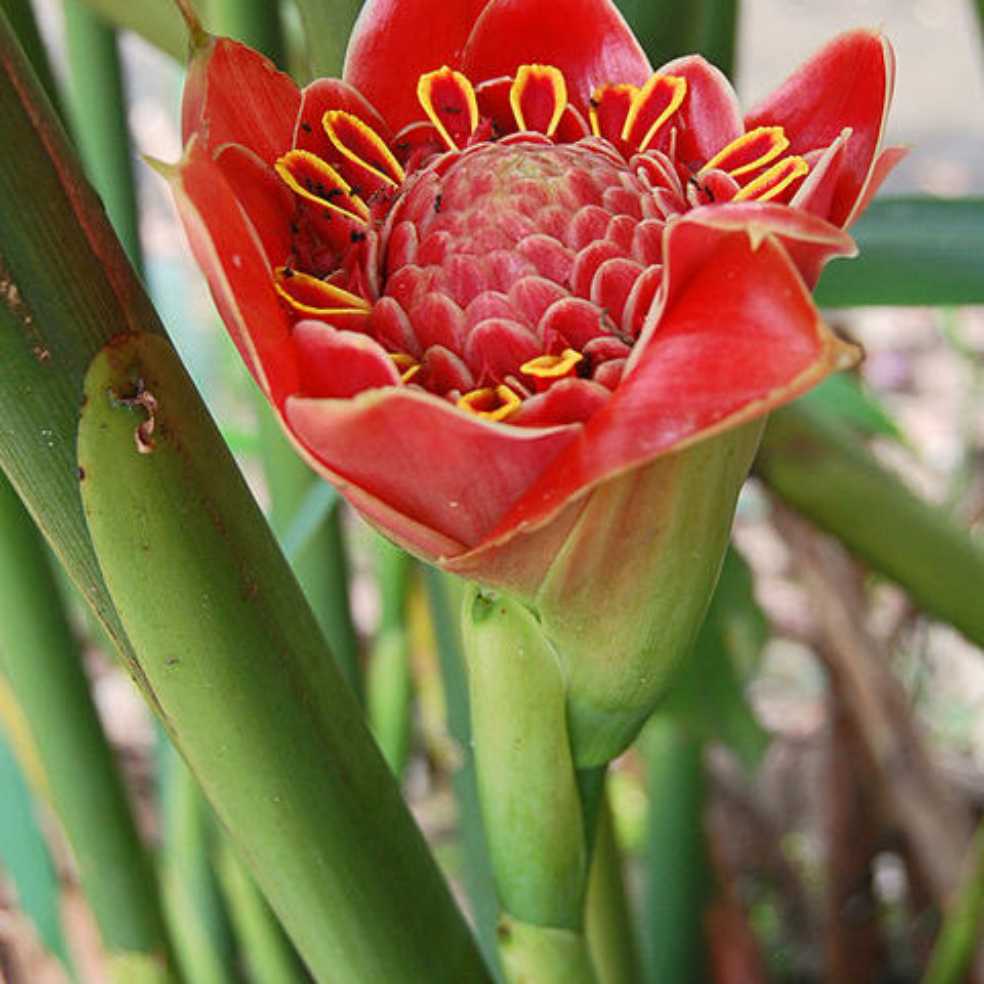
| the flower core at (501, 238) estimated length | 82 mm |
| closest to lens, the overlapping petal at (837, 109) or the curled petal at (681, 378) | The curled petal |
